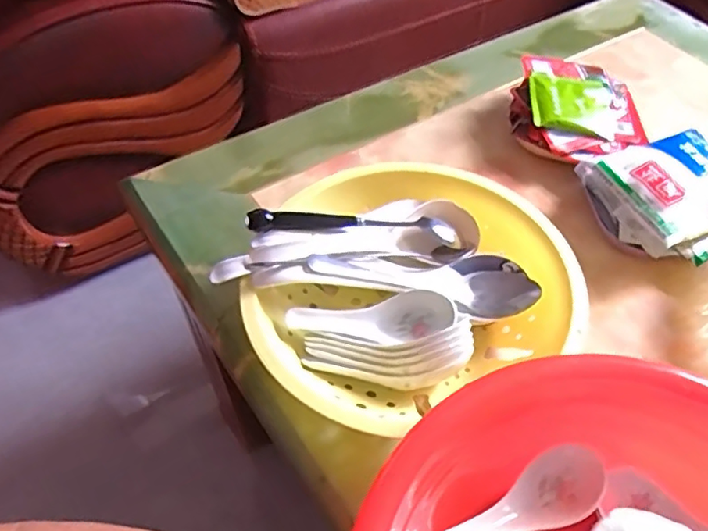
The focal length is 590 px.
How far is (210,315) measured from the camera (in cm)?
51.5

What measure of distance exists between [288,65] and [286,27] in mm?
63

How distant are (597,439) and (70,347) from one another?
38.27 inches

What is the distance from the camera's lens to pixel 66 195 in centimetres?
97.0

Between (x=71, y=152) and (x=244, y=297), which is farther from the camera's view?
(x=71, y=152)

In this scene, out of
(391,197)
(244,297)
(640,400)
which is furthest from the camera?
(391,197)

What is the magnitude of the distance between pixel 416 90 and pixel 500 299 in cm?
34.3

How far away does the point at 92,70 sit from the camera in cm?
92.6

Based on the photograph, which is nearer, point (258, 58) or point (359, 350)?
point (359, 350)

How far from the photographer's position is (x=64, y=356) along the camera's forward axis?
3.567ft

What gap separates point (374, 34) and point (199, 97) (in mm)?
341

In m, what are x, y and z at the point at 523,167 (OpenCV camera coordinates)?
(0.182, -0.105, 0.632)

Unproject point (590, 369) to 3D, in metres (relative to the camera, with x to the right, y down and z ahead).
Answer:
(0.151, 0.067, 0.368)

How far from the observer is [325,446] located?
16.85 inches

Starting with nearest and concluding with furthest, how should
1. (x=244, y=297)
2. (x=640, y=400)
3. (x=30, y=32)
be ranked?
(x=640, y=400) < (x=244, y=297) < (x=30, y=32)

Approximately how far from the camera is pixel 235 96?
104.2 centimetres

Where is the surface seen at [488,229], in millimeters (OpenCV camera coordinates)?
(118, -31, 514)

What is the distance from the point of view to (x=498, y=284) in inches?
18.81

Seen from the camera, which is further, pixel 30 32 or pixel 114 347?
pixel 114 347

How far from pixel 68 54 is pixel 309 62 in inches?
15.17

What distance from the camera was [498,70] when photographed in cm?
74.6

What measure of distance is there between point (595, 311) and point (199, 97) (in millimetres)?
755

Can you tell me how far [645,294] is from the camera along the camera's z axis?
0.507 meters
